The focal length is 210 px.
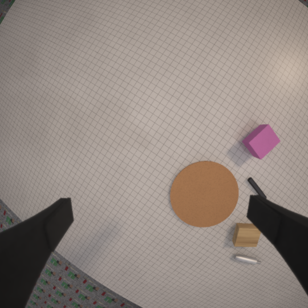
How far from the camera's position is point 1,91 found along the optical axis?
299 mm

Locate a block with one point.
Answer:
[261, 140]

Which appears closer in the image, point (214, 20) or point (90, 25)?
point (214, 20)

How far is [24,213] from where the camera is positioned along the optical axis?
32.1 centimetres

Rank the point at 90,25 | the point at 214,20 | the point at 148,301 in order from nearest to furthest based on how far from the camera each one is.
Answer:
the point at 214,20 → the point at 90,25 → the point at 148,301

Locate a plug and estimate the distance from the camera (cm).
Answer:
[246, 259], 26.2 cm

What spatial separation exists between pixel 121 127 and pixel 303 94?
269 millimetres

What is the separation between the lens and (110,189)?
28.8 centimetres

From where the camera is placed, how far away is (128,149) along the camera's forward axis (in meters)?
0.277

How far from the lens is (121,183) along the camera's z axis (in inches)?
11.21

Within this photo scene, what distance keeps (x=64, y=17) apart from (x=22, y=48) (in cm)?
9.7

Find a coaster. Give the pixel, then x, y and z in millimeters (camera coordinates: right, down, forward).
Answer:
(204, 194), at (68, 54, 266)

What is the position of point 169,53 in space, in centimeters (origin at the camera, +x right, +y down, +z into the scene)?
(2.2, -13.5, 25.4)

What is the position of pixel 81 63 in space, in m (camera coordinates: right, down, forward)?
(-0.108, -0.135, 0.272)

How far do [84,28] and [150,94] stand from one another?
0.155 metres

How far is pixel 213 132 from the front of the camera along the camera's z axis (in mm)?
259

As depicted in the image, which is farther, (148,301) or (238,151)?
(148,301)

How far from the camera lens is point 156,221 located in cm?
28.5

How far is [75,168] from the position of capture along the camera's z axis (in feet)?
0.960

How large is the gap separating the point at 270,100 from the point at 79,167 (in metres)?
0.288
